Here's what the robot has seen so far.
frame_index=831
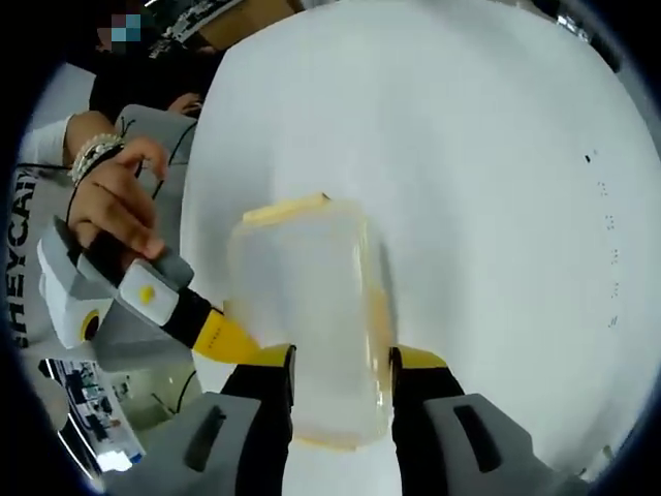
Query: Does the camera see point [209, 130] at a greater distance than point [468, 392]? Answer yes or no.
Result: Yes.
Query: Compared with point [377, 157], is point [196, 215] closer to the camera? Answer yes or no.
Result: No.
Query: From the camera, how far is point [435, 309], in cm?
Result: Point [435, 309] lies at roughly 16.7 cm from the camera.
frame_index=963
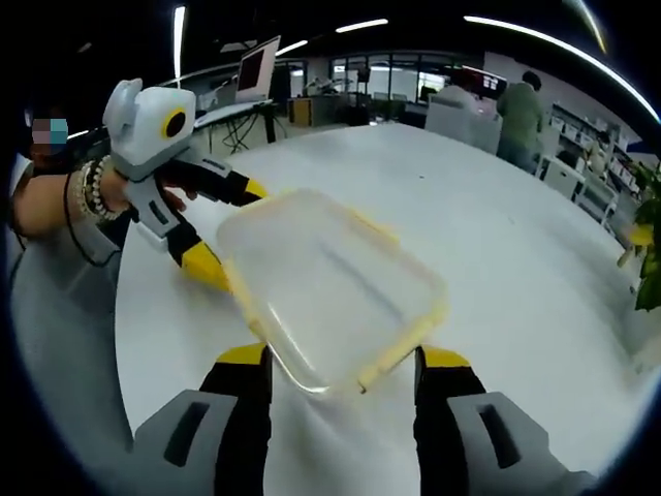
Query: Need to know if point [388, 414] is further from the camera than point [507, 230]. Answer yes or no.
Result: No.
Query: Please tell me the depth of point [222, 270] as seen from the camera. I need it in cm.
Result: Measured from the camera, point [222, 270] is 14.1 cm away.
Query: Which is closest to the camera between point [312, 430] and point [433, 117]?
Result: Between point [312, 430] and point [433, 117], the lens is nearest to point [312, 430].
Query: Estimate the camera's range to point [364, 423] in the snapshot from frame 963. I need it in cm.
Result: Measured from the camera, point [364, 423] in the snapshot from frame 963 is 12.0 cm away.
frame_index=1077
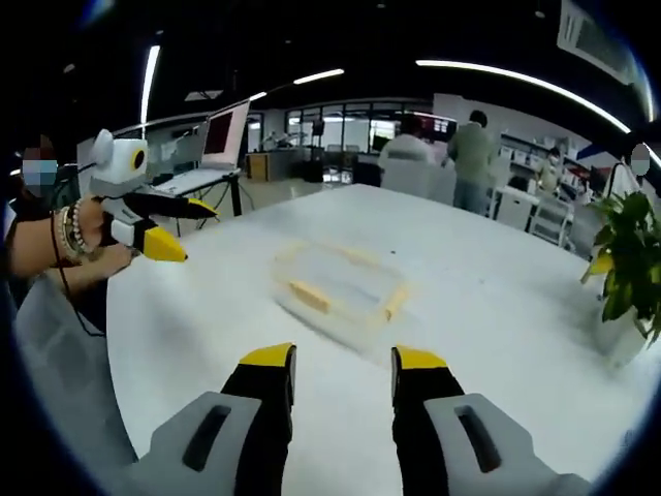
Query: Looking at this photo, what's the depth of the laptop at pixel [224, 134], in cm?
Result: The depth of the laptop at pixel [224, 134] is 63.0 cm.
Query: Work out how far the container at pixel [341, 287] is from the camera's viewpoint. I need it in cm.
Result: The container at pixel [341, 287] has a depth from the camera of 37.0 cm.
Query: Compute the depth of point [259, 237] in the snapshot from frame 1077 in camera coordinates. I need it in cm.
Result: The image puts point [259, 237] in the snapshot from frame 1077 at a depth of 53.6 cm.
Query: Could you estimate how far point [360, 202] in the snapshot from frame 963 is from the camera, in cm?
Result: Seen from the camera, point [360, 202] in the snapshot from frame 963 lies at a depth of 33.4 cm.
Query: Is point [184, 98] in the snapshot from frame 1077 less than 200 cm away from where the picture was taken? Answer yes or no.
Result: No.
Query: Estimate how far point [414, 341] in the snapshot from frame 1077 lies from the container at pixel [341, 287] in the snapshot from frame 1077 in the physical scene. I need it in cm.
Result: The real-world distance between the container at pixel [341, 287] in the snapshot from frame 1077 and point [414, 341] in the snapshot from frame 1077 is approximately 15.4 cm.
